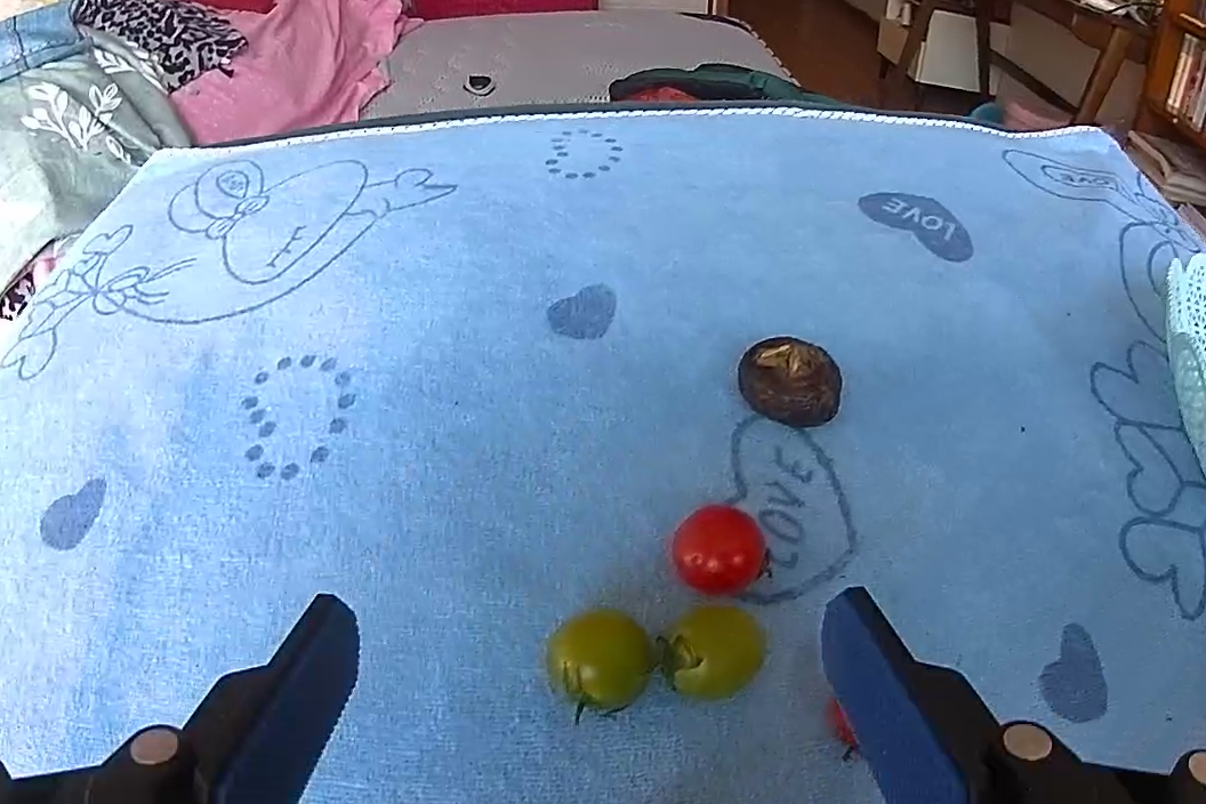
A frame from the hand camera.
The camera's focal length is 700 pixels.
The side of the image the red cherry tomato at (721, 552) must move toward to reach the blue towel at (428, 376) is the left.
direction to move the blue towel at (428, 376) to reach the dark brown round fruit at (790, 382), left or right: right
